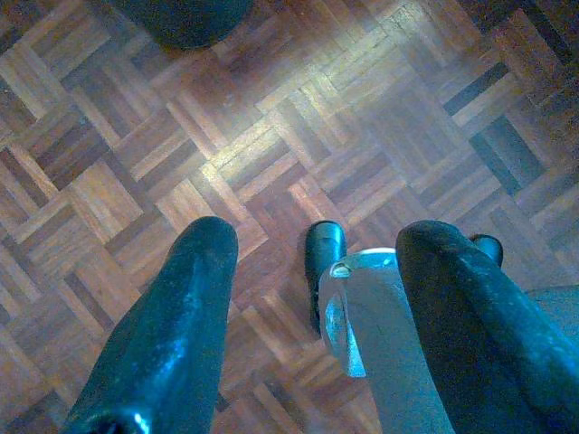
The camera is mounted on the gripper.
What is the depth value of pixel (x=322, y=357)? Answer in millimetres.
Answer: Approx. 654 millimetres
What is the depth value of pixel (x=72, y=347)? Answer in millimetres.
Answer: Approx. 669 millimetres
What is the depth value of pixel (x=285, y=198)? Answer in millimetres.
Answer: Approx. 650 millimetres
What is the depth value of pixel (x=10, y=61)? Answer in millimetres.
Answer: Approx. 664 millimetres
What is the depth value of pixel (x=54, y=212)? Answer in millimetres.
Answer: Approx. 667 millimetres
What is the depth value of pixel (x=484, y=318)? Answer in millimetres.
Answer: Approx. 61 millimetres
